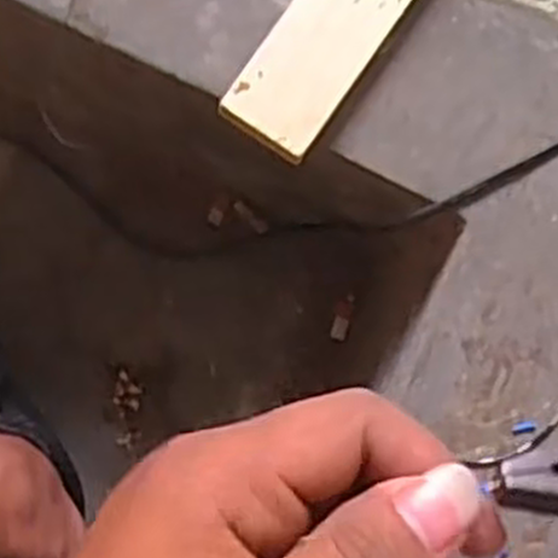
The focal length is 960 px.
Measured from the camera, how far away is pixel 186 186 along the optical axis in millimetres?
720

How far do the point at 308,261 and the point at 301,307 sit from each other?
0.04m

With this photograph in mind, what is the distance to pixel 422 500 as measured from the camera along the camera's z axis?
7.97 inches

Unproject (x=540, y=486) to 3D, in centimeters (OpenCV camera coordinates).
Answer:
(5.4, 4.3, 20.6)

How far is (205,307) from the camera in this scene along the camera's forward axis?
721 millimetres

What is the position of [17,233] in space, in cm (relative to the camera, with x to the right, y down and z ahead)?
(-19.7, -3.4, 71.1)

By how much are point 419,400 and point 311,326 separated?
23.6 centimetres

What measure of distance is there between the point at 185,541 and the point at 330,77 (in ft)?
1.09

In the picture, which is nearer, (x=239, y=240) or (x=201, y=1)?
(x=201, y=1)

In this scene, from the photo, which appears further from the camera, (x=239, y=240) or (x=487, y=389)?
(x=239, y=240)

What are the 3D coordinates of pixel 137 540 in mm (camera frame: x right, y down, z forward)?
(-28, 52, 194)

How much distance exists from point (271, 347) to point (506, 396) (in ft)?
0.85

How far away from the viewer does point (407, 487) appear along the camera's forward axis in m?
0.20

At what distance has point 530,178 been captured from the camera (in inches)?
19.84

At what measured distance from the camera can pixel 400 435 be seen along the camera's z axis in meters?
0.21

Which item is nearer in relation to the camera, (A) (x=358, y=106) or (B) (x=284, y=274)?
(A) (x=358, y=106)

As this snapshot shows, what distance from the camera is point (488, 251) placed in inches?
19.60

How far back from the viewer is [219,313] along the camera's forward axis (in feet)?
2.37

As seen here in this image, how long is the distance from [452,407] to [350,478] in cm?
29.0

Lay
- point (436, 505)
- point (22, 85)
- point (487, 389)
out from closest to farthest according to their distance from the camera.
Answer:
point (436, 505) < point (487, 389) < point (22, 85)

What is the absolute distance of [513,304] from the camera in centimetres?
49.6

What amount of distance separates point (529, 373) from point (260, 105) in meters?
0.19

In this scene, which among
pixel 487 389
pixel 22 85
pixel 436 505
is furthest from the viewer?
pixel 22 85
